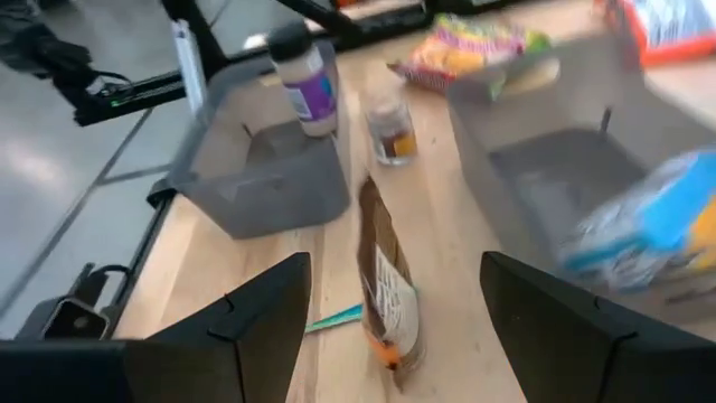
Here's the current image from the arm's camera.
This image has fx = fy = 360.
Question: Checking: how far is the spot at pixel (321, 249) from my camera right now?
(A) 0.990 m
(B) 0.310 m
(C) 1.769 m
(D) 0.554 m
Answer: B

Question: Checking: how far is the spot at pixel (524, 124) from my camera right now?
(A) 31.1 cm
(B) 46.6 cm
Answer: A

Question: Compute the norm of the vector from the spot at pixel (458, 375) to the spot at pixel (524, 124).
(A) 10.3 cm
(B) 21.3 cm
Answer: B

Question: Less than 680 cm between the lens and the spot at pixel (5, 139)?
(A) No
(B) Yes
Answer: B

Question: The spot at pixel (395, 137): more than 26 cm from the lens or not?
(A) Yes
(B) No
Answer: A

